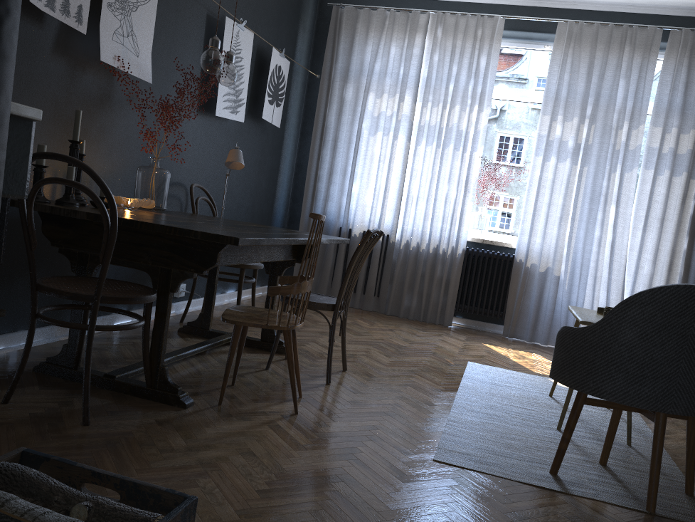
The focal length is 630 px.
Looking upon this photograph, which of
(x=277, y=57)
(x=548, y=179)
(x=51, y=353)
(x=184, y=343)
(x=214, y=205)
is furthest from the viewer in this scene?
(x=548, y=179)

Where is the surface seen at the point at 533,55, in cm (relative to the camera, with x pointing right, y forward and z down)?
(173, 588, -190)

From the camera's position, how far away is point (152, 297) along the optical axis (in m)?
2.41

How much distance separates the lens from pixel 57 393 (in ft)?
8.10

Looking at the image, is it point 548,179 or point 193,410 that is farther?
point 548,179

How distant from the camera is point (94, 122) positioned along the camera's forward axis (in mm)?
3305

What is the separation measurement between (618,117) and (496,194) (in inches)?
48.8

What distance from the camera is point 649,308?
2.14 meters

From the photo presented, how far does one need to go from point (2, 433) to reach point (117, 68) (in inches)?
83.1

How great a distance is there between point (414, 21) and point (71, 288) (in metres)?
4.40

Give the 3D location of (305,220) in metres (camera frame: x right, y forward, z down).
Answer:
(-0.40, 6.08, -0.39)

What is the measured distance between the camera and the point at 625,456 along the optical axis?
2.77 m

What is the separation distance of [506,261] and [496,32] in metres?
2.01

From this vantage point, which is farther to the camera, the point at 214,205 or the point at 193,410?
the point at 214,205

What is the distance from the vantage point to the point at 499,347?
5.05 m

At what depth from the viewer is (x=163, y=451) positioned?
2074 millimetres

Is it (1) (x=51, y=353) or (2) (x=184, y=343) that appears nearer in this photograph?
(1) (x=51, y=353)

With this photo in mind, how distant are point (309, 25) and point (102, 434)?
4.85 metres

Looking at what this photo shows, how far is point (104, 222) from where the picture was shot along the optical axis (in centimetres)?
214

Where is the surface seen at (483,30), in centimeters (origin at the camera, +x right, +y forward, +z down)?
(119, 558, -202)

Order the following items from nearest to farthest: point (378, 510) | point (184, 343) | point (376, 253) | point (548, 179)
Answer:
point (378, 510)
point (184, 343)
point (548, 179)
point (376, 253)

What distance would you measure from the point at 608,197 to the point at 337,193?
2.39 m

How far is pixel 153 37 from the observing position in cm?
352
